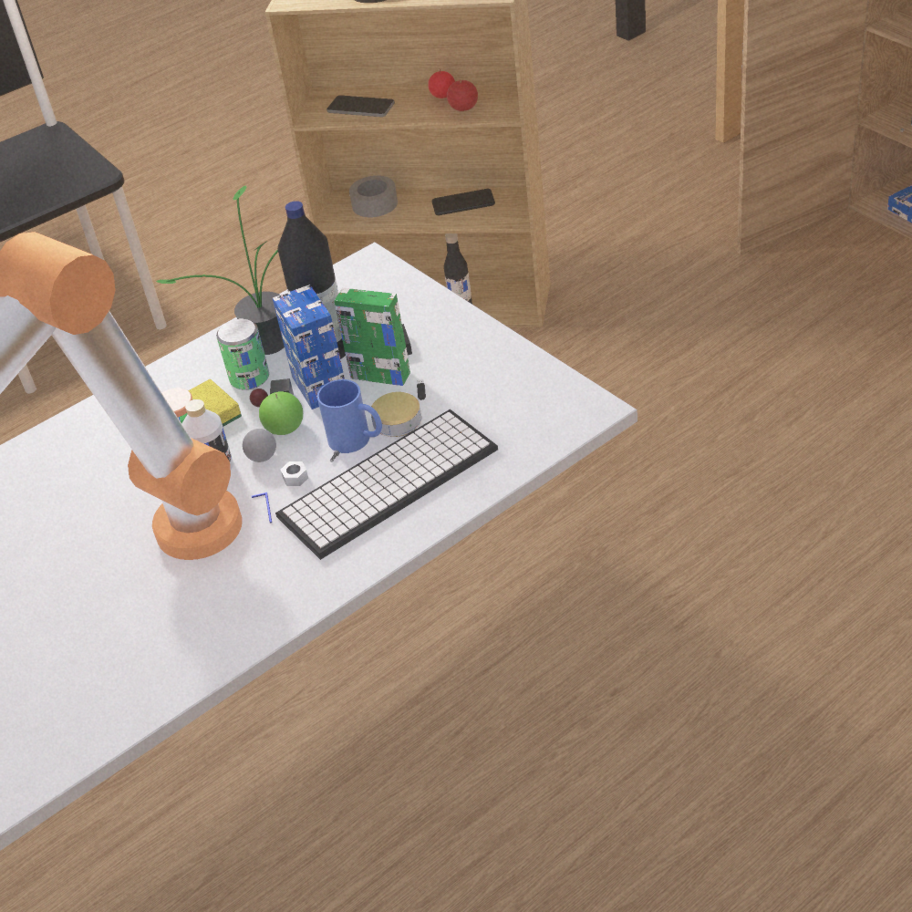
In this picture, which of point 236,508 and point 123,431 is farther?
point 236,508

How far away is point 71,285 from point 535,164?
1.756 m

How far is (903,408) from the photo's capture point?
3.134 m

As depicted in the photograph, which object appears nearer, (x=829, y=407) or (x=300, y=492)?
(x=300, y=492)

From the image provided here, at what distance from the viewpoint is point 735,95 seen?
13.019 ft

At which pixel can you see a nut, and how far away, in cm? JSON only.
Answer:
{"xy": [292, 477], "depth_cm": 227.1}

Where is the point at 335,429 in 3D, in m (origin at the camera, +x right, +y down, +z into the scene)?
(-0.201, -0.045, 2.296)

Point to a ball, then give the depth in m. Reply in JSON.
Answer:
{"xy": [257, 397], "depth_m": 2.423}

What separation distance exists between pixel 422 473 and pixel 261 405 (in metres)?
0.321

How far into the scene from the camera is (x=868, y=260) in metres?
3.553

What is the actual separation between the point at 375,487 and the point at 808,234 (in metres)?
1.893

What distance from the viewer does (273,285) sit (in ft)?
12.385

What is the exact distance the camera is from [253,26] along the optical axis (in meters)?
4.983

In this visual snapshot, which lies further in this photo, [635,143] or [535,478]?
[635,143]

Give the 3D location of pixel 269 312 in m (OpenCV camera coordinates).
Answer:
(-0.338, -0.261, 2.507)

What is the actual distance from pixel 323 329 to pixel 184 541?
0.433m

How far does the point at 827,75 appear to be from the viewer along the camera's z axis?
341.4 cm

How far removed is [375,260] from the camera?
2.742m

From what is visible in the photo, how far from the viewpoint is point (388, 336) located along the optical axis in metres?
2.373
